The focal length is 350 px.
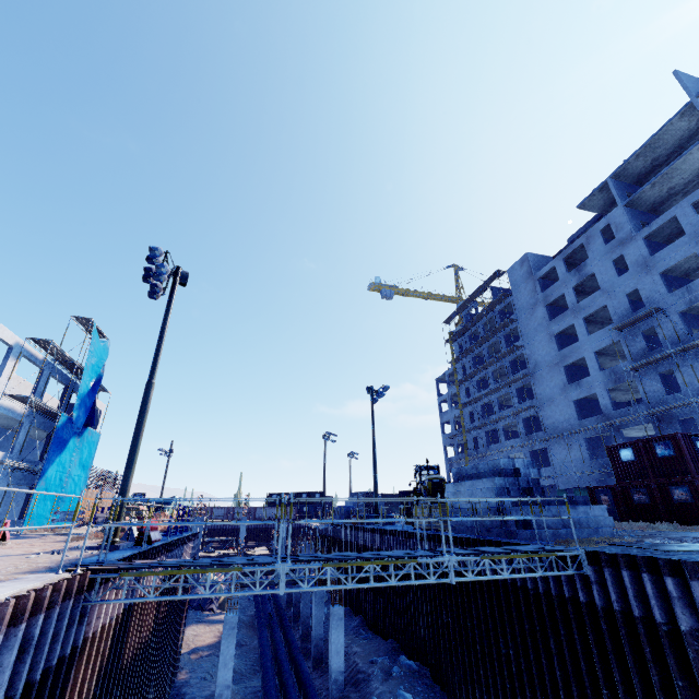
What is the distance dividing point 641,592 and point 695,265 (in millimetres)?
34915

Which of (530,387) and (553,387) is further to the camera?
(530,387)

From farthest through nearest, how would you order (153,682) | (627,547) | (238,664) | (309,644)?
(309,644) > (238,664) > (153,682) > (627,547)

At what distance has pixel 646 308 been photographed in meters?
31.4

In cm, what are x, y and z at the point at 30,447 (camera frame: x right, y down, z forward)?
(-2931, 897, 3206)

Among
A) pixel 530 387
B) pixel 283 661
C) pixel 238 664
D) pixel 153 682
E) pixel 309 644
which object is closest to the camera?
pixel 153 682

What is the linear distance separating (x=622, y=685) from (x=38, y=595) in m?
12.2

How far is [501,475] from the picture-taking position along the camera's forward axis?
48.5ft

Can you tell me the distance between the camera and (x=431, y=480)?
2397 cm

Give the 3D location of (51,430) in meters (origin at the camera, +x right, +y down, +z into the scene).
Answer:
(-23.82, 6.51, 27.97)

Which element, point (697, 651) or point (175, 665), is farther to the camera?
point (175, 665)

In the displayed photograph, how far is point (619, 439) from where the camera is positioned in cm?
3247

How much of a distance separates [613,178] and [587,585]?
41883 millimetres

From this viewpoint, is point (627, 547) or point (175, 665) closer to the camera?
point (627, 547)

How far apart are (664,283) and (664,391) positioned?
9.33 meters

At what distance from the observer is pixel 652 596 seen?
25.6 feet

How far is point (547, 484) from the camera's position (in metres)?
39.9

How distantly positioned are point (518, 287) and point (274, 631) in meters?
46.1

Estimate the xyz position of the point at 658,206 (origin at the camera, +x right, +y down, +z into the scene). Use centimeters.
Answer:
(3068, -1417, 3475)

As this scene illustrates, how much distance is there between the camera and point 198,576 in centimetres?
4419

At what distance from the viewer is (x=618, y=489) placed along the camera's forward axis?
24.2 meters

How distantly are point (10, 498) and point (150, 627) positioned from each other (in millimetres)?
28894

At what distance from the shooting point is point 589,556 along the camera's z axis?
9.34 meters
